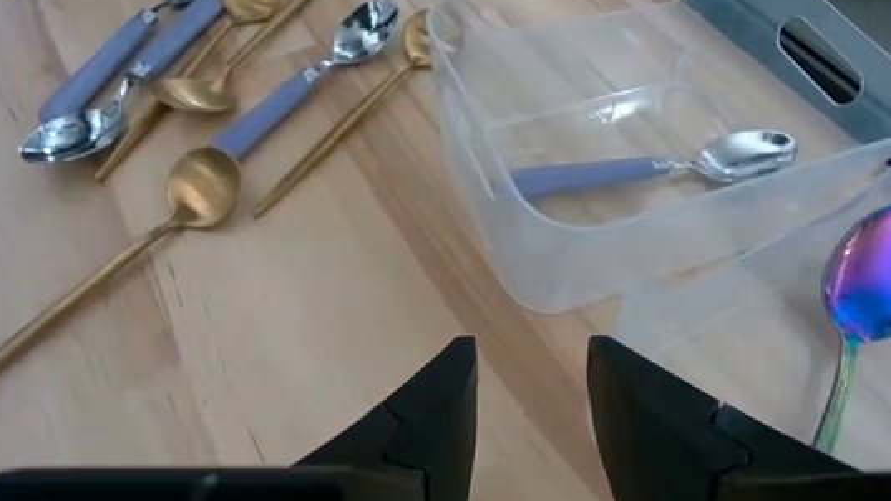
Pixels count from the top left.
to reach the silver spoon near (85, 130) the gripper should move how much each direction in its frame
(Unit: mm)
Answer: 215mm left; 24mm up; 179mm forward
